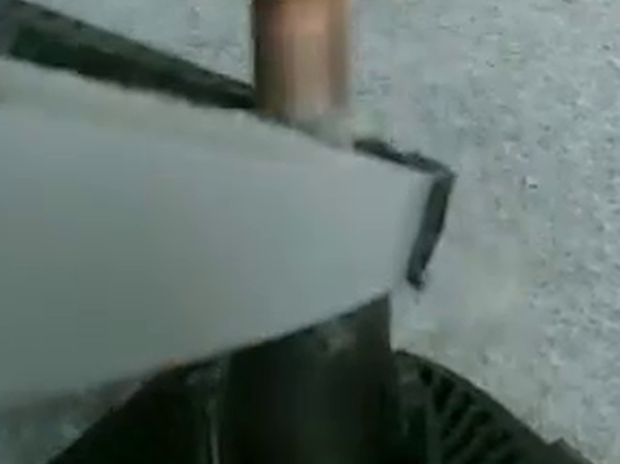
The spot at (475, 29) is how far from the camera?
(A) 0.892 meters (B) 0.455 meters
B

Check whether the distance from the camera to the black sleeve near (306, 426) is below 0.07 meters.
(A) Yes (B) No
B

Estimate the camera's range to the spot at (102, 400).
(A) 0.468 meters (B) 0.254 meters
B

